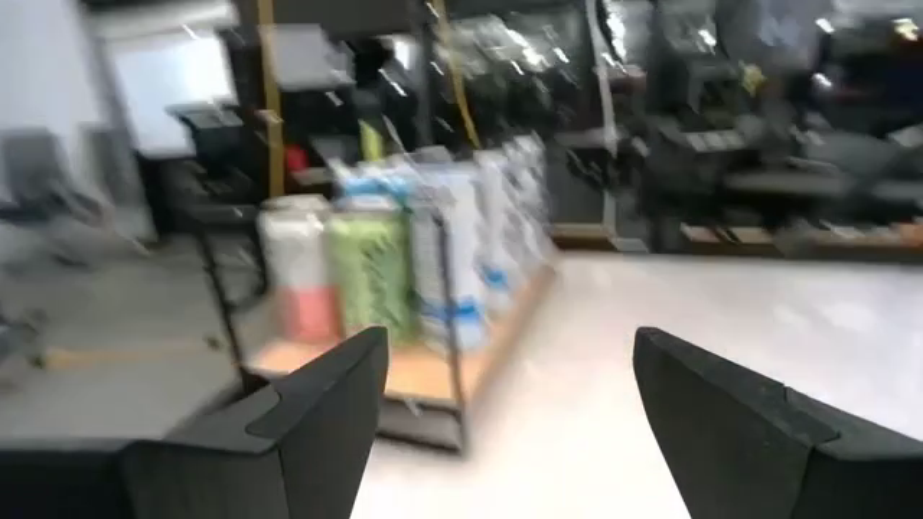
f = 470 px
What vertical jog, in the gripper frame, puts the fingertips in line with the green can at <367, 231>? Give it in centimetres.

4.6 centimetres down

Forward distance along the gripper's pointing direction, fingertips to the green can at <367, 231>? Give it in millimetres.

about 259 millimetres

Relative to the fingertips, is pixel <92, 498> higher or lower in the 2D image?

lower

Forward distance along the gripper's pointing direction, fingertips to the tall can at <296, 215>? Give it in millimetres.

about 278 millimetres

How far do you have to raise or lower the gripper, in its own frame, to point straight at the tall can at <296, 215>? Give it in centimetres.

3.8 centimetres down

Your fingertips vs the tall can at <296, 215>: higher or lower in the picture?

lower

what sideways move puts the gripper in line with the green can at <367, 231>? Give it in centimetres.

8.9 centimetres left

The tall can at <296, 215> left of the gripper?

yes

